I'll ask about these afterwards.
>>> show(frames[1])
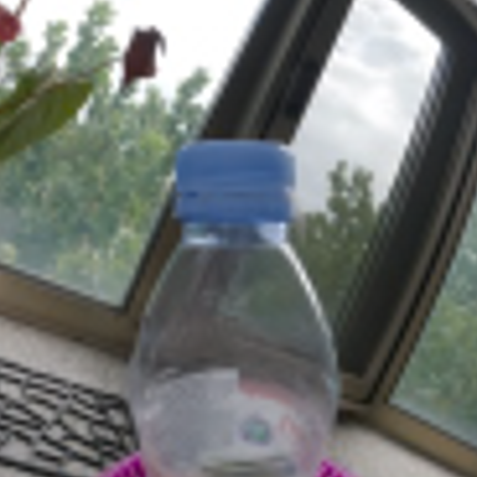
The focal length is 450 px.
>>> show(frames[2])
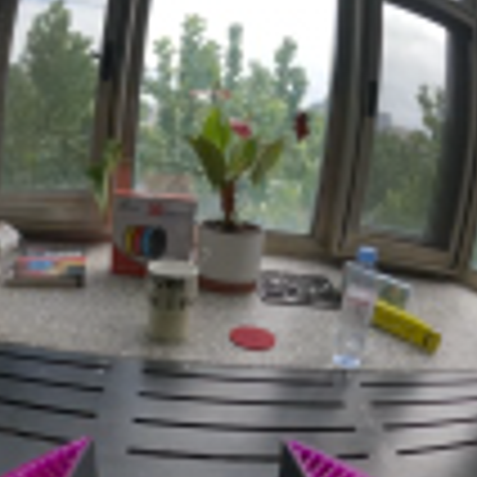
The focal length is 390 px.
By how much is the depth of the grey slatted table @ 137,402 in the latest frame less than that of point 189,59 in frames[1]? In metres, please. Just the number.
0.321

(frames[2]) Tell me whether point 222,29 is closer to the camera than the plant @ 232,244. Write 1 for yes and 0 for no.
0

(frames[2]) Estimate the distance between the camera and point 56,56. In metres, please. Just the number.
1.107

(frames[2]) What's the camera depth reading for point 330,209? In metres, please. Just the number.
1.355

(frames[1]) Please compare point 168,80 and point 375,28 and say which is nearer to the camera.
point 168,80

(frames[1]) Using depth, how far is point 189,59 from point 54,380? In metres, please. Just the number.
0.618

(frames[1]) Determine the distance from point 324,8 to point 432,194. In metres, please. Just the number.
0.517

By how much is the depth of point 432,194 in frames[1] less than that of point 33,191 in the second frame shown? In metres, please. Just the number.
0.174

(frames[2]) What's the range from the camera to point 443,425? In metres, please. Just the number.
0.544

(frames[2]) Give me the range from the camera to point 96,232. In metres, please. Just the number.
1.207

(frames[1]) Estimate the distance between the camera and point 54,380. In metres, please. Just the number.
0.589

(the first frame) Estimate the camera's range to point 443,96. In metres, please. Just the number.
1.062

